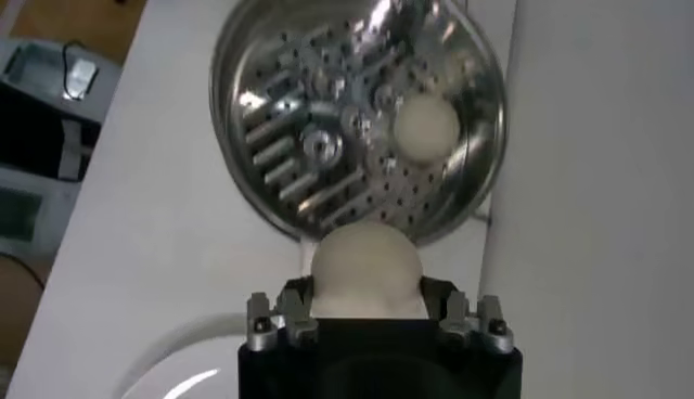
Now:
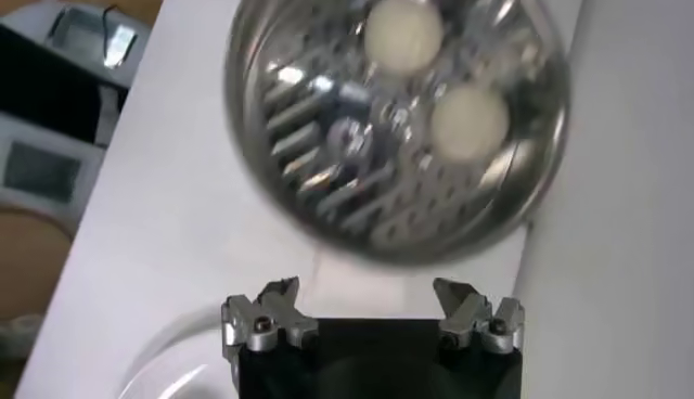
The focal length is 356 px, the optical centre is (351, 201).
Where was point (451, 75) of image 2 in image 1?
[407, 88]
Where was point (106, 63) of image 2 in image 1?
[67, 97]
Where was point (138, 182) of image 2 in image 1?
[117, 206]
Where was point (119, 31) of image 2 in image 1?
[79, 66]
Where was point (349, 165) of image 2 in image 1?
[323, 172]
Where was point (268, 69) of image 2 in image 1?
[245, 90]
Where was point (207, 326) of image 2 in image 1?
[194, 342]
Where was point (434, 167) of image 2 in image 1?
[398, 169]
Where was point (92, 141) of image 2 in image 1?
[55, 176]
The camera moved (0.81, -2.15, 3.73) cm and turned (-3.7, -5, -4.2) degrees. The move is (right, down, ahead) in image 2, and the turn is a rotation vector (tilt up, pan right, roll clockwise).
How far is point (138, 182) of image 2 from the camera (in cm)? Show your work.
In image 1: (117, 206)
Lens distortion: small
With the camera's turn undone = (117, 206) rotated by (3.7, 5, 4.2) degrees = (160, 168)
Disparity in x = 160 - 138 = 22 px
Pixels from centre = 160 - 351 = -191 px
Depth = (focal length · move right - pixels from centre · move ahead) / disparity = (356 · 0.81 - (-191) · 3.73) / 22 = (288.36 - (-712.43)) / 22 = 1000.79 / 22 = 45.5 cm
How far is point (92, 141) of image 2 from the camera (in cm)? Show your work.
In image 1: (55, 176)
Lens distortion: small
With the camera's turn undone = (55, 176) rotated by (3.7, 5, 4.2) degrees = (105, 136)
Disparity in x = 105 - 92 = 13 px
Pixels from centre = 105 - 351 = -246 px
Depth = (focal length · move right - pixels from centre · move ahead) / disparity = (356 · 0.81 - (-246) · 3.73) / 13 = (288.36 - (-917.58)) / 13 = 1205.94 / 13 = 92.8 cm
